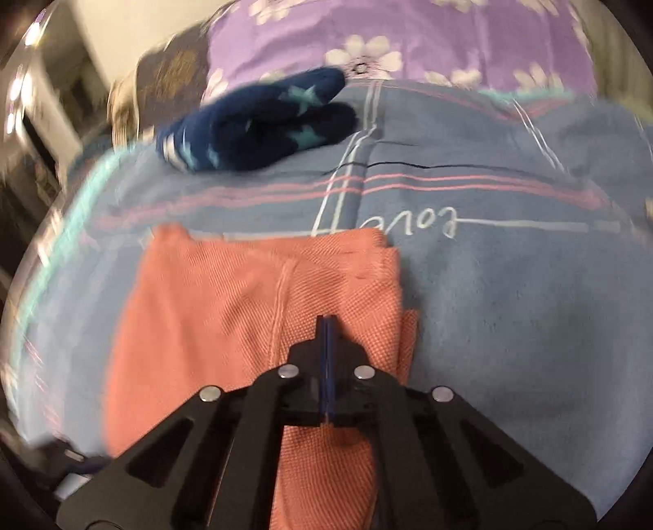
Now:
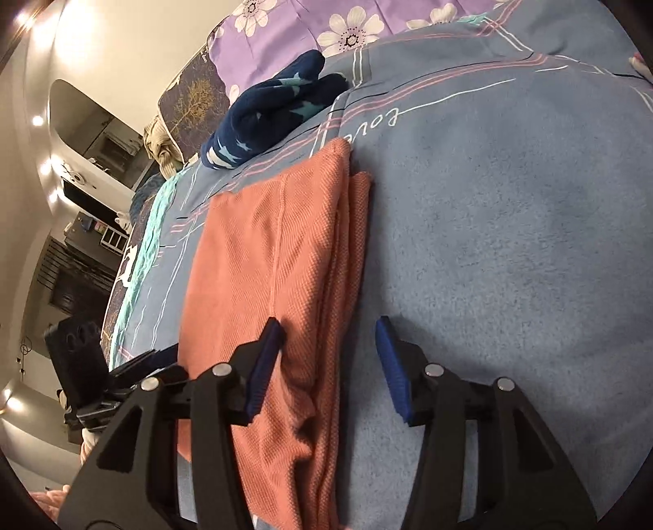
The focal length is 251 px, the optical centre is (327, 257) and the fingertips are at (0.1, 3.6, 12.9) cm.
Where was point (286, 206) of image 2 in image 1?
[287, 315]
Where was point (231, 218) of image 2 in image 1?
[185, 285]
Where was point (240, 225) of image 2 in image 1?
[200, 307]
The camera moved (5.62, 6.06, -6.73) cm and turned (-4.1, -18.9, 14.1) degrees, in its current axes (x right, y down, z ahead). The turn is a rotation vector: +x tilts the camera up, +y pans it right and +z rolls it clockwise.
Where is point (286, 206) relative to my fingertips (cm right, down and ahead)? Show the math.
Same point in image 1: (287, 315)
Lens distortion: small
Without the rotation = (287, 315) rotated by (4.1, 18.9, -14.1) degrees = (383, 295)
Shift in x = 383 - 286 = 97 px
Pixels from centre = 383 - 327 = 56 px
Depth = (focal length * move right - pixels from centre * move ahead) / shift = (251 * 5.62 - 56 * (-6.73)) / 97 = (1410.62 - (-376.88)) / 97 = 1787.5 / 97 = 18.4 cm
Right of the camera: about -3.1 cm
Down from the camera: about -3.9 cm
Offset = (right, down, depth) - fingertips = (-3.1, -3.9, 18.4) - (0.1, 3.6, 12.9) = (-3.2, -7.5, 5.5) cm
Between the fingers? no
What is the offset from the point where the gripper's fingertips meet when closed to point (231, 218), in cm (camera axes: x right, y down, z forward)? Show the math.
Same point in image 1: (185, 285)
Lens distortion: too large to triangulate
Estimated depth: about 23.0 cm
Right of the camera: about -9.4 cm
Down from the camera: about -3.8 cm
Offset = (right, down, depth) - fingertips = (-9.4, -3.8, 23.0) - (0.1, 3.6, 12.9) = (-9.5, -7.4, 10.1) cm
Between the fingers? no
